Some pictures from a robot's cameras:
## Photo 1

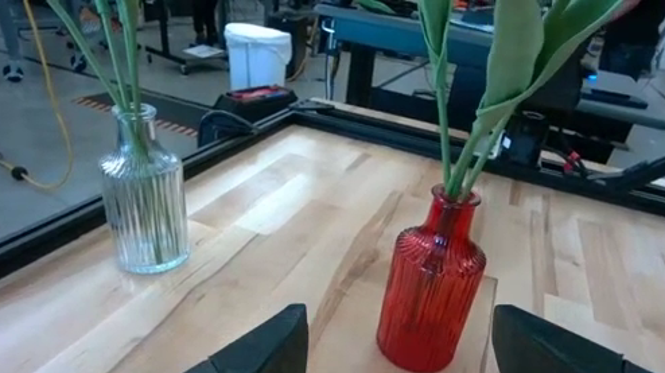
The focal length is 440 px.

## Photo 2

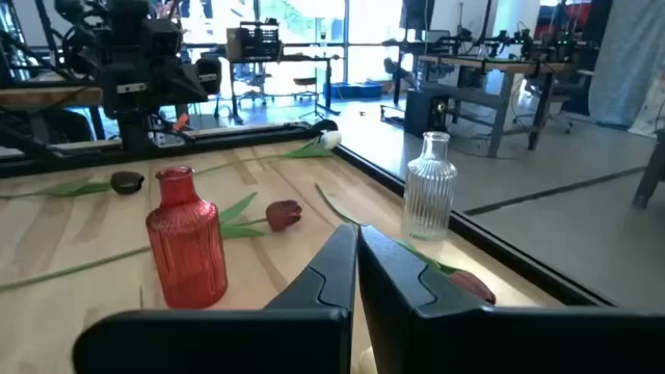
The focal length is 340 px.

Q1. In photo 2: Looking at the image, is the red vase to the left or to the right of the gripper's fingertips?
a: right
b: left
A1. b

